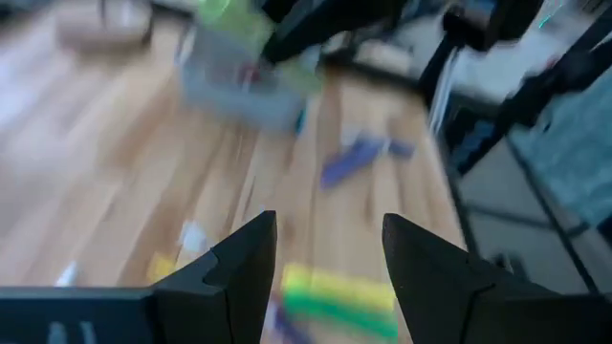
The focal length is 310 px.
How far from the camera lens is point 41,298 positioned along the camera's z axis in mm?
34

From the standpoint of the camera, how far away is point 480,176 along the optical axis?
2003mm

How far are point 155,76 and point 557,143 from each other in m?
2.603

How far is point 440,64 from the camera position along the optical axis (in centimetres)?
63.3

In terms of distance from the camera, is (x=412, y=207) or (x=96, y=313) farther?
(x=412, y=207)

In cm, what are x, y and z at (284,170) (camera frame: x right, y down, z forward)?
(-3.3, -0.6, 43.2)

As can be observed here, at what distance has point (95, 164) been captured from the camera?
14.02 inches

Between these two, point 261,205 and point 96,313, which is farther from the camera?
point 261,205

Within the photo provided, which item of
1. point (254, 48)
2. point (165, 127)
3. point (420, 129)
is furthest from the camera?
point (420, 129)

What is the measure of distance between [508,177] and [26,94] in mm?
2423

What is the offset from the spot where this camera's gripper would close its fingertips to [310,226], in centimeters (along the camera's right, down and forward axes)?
(-0.8, 4.5, 27.3)

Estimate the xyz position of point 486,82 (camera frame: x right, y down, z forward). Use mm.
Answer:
(444, -231, 767)

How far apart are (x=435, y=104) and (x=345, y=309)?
48.6cm

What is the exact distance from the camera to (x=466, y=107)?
27.82 inches

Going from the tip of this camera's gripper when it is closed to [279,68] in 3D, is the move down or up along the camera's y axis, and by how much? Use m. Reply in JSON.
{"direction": "up", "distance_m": 0.080}

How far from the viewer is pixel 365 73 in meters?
0.663

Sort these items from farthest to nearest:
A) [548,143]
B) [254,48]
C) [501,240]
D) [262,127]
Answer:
1. [548,143]
2. [501,240]
3. [262,127]
4. [254,48]

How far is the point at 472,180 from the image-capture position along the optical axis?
195.7cm

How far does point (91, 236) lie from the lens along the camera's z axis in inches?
11.96

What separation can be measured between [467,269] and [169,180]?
0.364 metres

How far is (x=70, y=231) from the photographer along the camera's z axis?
0.988ft

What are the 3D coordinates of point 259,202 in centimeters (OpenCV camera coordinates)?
(-6.1, 3.4, 38.6)

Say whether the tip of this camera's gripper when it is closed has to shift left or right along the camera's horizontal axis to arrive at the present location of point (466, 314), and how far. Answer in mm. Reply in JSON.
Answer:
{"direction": "right", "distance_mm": 22}

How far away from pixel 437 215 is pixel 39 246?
1.551 ft

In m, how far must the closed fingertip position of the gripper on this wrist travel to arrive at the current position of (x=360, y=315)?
0.251

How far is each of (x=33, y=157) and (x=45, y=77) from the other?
149 millimetres

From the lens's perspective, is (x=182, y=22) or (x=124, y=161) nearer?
(x=124, y=161)
